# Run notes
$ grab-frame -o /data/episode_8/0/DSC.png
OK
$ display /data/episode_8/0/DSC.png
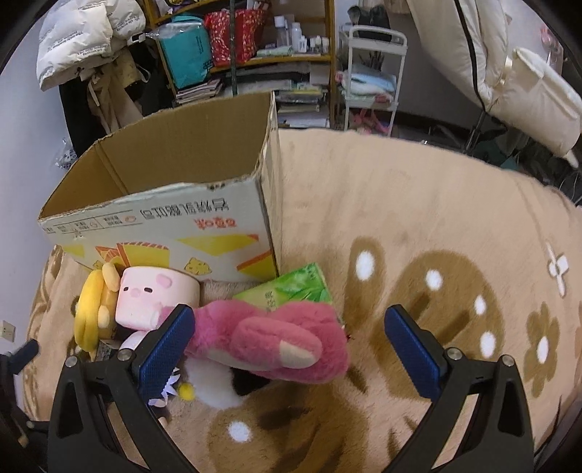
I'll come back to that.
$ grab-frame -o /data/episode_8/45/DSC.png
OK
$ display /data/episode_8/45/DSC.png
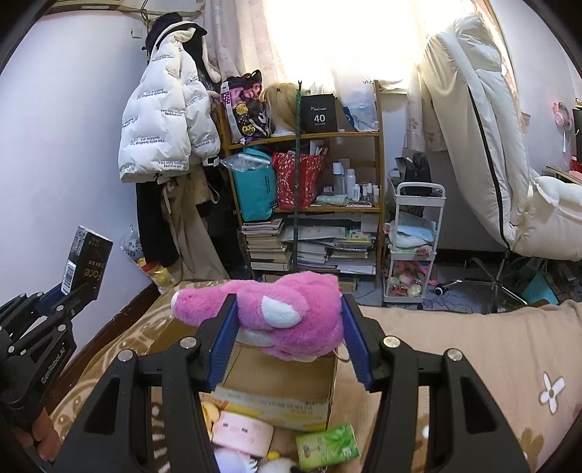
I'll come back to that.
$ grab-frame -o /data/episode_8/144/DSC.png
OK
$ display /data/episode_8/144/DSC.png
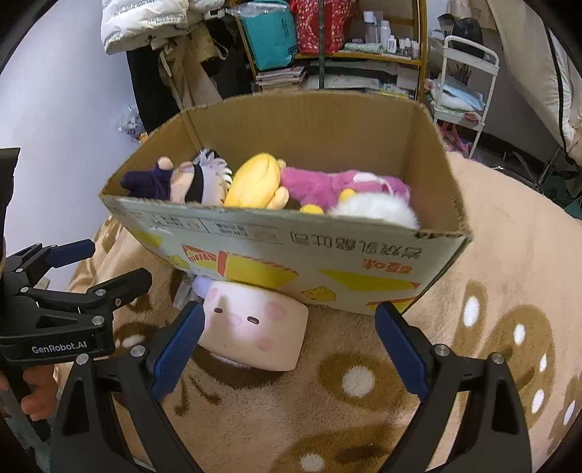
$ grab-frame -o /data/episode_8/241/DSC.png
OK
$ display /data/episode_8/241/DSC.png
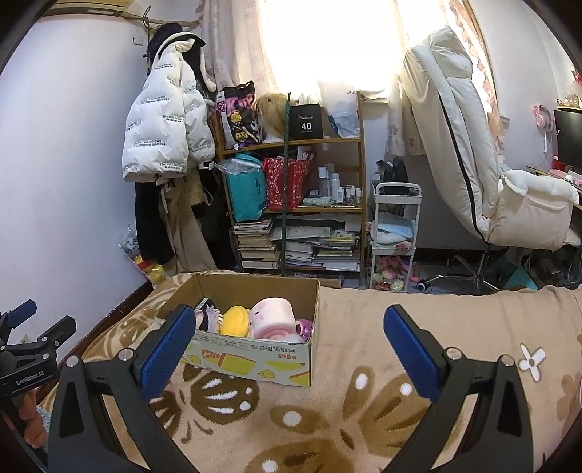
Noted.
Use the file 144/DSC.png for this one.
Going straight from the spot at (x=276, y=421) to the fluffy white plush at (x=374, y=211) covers 17.2 centimetres.
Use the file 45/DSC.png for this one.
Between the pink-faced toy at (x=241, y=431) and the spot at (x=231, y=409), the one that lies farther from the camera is the spot at (x=231, y=409).
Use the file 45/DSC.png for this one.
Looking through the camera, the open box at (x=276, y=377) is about 31.1 centimetres away.
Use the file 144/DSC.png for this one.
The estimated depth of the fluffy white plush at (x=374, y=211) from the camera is 11.8 centimetres.
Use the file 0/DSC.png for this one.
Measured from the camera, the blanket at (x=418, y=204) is 23.3 centimetres away.
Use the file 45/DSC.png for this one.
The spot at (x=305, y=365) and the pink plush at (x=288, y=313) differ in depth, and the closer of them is the pink plush at (x=288, y=313).
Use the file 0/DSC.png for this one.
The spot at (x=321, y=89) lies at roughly 77.6 centimetres from the camera.
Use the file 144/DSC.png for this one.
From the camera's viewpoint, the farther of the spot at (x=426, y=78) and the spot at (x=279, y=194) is the spot at (x=426, y=78).
